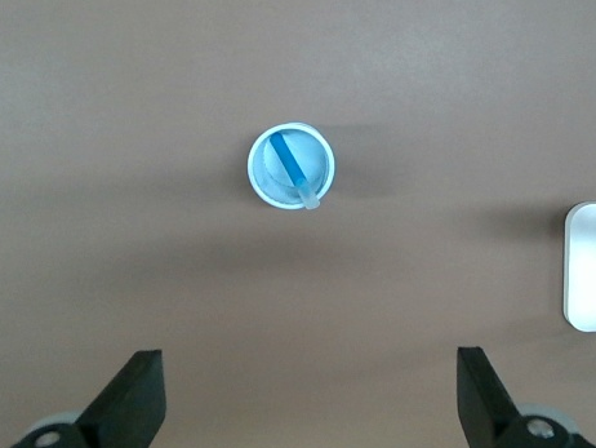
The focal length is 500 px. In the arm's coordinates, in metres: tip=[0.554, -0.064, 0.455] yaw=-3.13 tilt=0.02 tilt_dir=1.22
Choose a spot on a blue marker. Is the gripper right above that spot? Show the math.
Blue marker: pixel (292, 168)
Where the gripper would land: (333, 177)
Offset right in the picture ~ -0.045 m
Offset up in the picture ~ 0.019 m
Picture right, in the arm's axes = (cos(yaw), sin(yaw)) = (cos(-3.13), sin(-3.13)) = (-1.000, -0.012)
Picture up, in the arm's axes = (-sin(yaw), cos(yaw)) = (0.012, -1.000)
Move = offset right * picture right + offset up * picture up = -0.045 * (-1.000, -0.012) + 0.019 * (0.012, -1.000) = (0.045, -0.018) m
New position = tip + move = (0.554, -0.064) + (0.045, -0.018) = (0.599, -0.082) m
Length of the move = sqrt(0.045**2 + (-0.018)**2) = 0.048 m
Lined up (within 0.02 m)? 0.048 >= 0.02, so no
